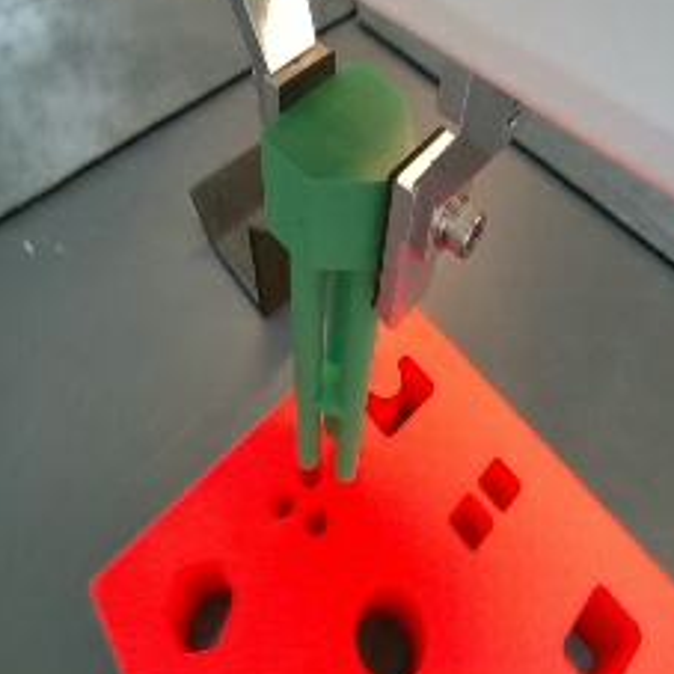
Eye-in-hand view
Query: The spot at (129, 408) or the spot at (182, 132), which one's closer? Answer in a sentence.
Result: I'd say the spot at (129, 408).
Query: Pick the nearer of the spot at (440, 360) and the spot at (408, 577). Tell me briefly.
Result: Closer: the spot at (408, 577)
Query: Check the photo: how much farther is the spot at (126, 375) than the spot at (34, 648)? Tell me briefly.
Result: By about 8.5 cm.
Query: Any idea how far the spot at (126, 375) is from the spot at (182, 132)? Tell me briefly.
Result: About 22.8 cm apart.
